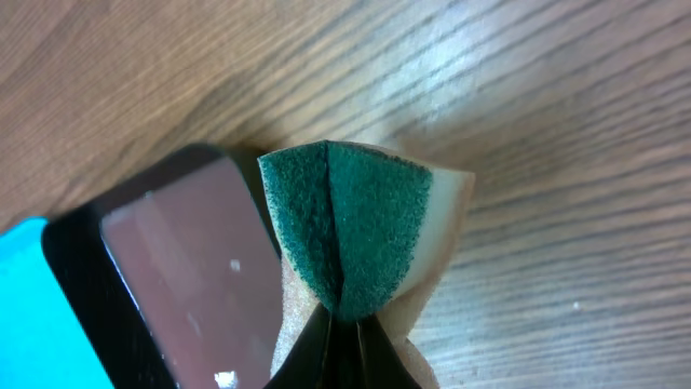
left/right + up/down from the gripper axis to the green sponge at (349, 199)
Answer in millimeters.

It's 2 mm right and 34 mm up.

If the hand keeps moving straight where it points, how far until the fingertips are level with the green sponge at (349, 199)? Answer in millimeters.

Around 6 mm to go.

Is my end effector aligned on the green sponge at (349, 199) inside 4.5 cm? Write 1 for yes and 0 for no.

1

